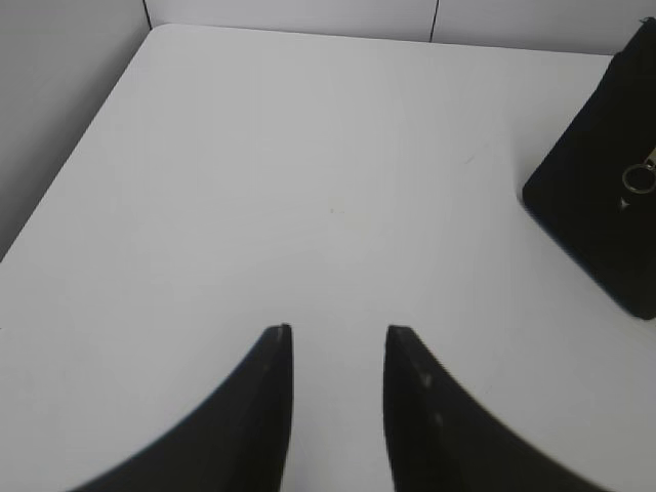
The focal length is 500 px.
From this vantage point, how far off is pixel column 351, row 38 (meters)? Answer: Approx. 0.704 m.
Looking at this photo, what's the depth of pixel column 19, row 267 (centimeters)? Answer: Approx. 42.8 cm.
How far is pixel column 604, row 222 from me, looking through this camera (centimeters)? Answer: Approx. 41.0 cm.
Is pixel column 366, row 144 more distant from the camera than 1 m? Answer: No.
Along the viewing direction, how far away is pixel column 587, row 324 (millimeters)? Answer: Approx. 415 mm.
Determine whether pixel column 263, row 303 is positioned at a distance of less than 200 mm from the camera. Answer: No.
